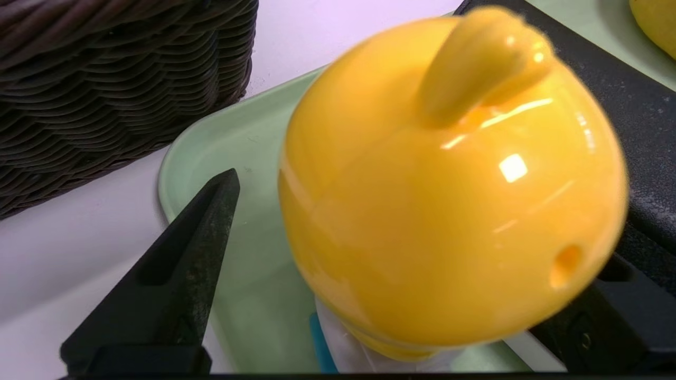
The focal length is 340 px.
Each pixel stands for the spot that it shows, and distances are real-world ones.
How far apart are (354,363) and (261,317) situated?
0.05 metres

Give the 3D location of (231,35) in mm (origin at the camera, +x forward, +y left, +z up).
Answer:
(125, 39, 58)

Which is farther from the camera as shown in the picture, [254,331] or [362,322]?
[254,331]

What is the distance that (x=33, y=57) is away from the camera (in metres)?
0.08

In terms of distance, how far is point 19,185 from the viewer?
144 millimetres

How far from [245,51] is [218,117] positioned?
4.0 centimetres

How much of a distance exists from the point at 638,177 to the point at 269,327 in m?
0.15

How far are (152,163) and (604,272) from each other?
0.610ft

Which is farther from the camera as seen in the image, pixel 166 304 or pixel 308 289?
pixel 308 289

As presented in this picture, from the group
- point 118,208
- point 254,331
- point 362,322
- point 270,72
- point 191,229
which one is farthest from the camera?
point 270,72

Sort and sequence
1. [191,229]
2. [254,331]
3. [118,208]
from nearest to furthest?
1. [191,229]
2. [254,331]
3. [118,208]

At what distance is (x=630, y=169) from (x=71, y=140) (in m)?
0.22

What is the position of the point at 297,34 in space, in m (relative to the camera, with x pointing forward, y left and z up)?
(0.212, 0.025, 0.099)

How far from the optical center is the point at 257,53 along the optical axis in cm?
20.5

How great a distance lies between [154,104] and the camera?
0.455 ft

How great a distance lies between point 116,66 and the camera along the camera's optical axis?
10.4cm

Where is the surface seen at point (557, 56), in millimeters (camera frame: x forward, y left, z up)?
(148, -97, 59)

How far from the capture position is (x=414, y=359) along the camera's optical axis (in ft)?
0.32

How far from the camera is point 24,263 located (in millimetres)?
150

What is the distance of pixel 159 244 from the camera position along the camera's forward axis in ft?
0.27

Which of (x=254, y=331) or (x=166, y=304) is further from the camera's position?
(x=254, y=331)

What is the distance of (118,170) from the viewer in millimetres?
171

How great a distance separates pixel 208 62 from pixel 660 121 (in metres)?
0.18
